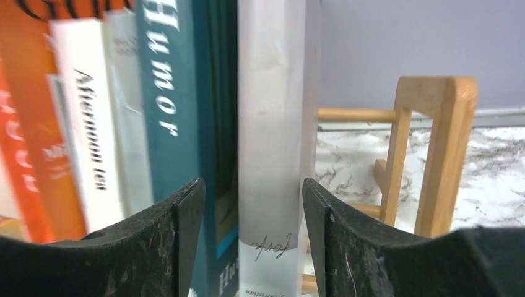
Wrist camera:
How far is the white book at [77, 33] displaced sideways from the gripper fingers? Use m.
0.112 left
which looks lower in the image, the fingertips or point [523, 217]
point [523, 217]
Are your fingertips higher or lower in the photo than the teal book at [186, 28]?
lower
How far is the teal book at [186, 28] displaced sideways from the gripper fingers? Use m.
0.033 left
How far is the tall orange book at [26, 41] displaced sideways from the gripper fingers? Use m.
0.144 left
